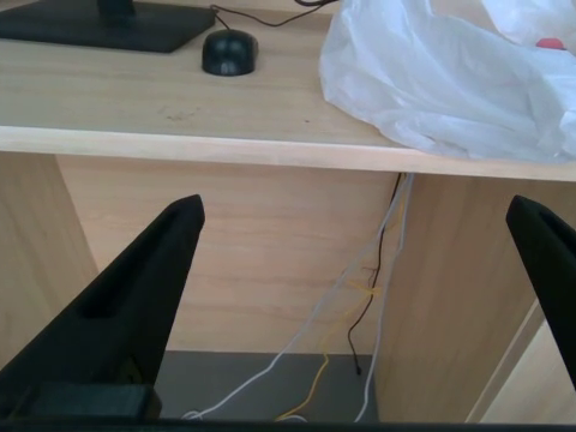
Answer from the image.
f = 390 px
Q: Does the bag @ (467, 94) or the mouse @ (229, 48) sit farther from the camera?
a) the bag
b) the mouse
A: b) the mouse
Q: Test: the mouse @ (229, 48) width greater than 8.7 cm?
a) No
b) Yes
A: a) No
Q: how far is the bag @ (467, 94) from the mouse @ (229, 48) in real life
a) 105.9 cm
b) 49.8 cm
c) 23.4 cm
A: c) 23.4 cm
